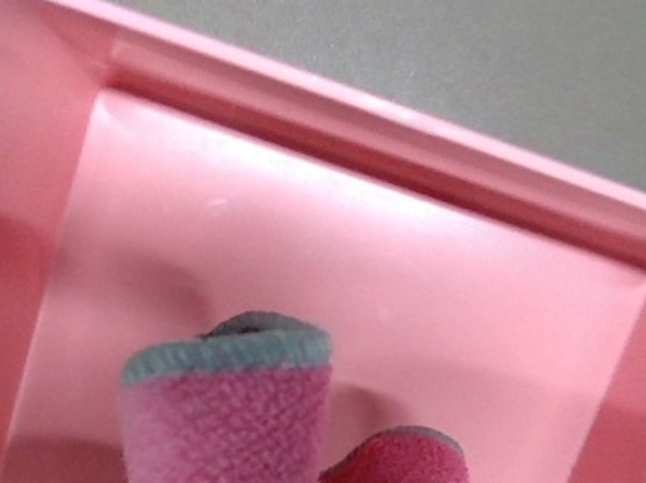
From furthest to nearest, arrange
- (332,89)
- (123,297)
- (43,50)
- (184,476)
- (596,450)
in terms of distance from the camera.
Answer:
(596,450)
(123,297)
(43,50)
(332,89)
(184,476)

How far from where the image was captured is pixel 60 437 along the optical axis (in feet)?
0.874

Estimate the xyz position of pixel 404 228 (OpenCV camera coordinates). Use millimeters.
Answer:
(31, -4, 277)

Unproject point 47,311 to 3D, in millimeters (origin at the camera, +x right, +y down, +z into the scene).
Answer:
(-103, 26, 263)

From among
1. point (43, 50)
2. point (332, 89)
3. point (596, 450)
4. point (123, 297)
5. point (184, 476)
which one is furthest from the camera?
point (596, 450)

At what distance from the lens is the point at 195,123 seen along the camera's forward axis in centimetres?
26.3

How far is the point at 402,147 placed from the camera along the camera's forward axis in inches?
8.20

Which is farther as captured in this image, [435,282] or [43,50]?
[435,282]

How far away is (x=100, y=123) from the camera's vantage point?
0.259 m

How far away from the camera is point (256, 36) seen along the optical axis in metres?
0.261

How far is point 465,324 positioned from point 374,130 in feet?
0.386

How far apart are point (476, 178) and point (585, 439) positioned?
0.139 m

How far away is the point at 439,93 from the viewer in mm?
271

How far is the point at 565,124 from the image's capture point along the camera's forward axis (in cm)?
27.8

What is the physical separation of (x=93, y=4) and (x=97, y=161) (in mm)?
107

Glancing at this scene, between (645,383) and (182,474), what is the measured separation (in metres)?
0.224

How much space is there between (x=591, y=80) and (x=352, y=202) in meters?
0.100

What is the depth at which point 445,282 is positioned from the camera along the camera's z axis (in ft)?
0.921

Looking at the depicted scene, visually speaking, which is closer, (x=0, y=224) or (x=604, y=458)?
(x=0, y=224)

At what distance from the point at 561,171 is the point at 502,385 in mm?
139

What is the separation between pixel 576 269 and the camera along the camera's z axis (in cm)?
28.7

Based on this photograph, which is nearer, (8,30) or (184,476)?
(184,476)

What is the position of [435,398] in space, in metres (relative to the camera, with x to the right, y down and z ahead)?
(0.046, 0.064, 0.286)
